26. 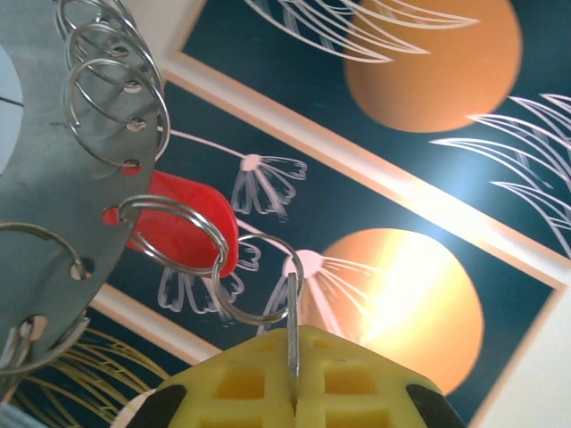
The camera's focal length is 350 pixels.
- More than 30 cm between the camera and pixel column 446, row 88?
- yep
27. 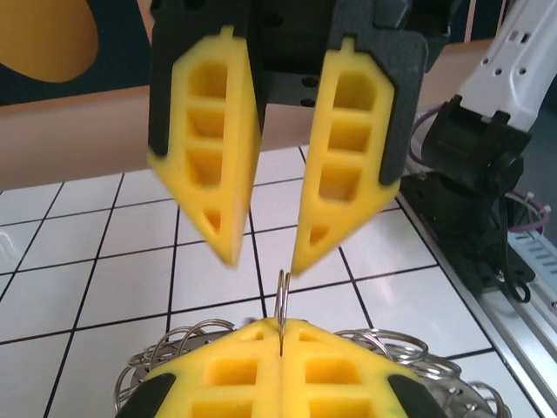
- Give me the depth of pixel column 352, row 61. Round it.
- Around 9 cm.
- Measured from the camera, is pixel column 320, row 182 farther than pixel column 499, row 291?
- nope
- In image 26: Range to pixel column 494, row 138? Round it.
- About 47 cm.
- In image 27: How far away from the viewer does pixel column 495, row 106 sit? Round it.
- Depth: 30 cm.
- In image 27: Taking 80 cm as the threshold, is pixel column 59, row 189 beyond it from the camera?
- nope
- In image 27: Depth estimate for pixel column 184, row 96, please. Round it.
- Looks like 9 cm.
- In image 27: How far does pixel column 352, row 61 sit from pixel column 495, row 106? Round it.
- My estimate is 28 cm.
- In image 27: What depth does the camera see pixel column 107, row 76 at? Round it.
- Roughly 56 cm.
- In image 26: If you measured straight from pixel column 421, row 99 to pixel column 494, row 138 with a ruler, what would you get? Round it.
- About 11 cm apart.
